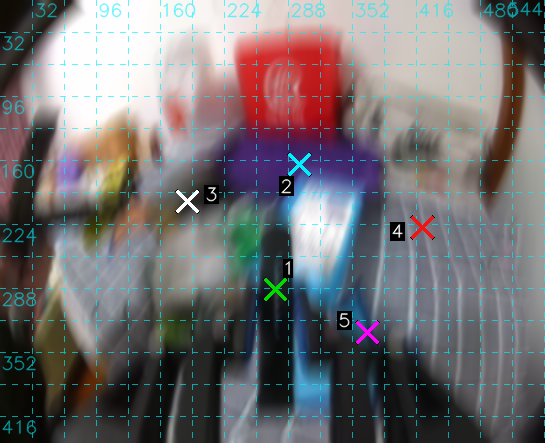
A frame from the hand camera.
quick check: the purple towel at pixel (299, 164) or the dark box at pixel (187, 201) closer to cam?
The dark box

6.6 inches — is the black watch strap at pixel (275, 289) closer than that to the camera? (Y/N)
Y

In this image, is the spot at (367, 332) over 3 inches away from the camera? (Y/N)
Y

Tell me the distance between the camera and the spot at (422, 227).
~10.7 inches

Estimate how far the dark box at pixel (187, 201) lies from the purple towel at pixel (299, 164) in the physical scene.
~9.6 inches

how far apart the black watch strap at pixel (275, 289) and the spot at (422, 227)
~11.0 inches

